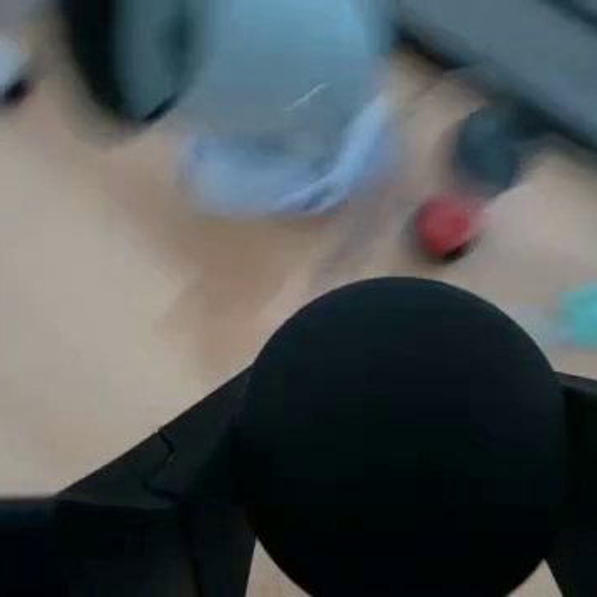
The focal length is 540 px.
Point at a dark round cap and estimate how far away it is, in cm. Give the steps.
Location: (400, 428)
Edge pixels: (234, 437), (563, 437)
Size in pixels = 563 - 234 = 329 px
Actual size: about 4.6 cm
Depth = focal length * actual size / size in pixels = 540 * 4.6 / 329 = 7.6 cm
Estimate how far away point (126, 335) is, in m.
0.338
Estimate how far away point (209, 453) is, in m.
0.068
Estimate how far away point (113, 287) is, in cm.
34.8
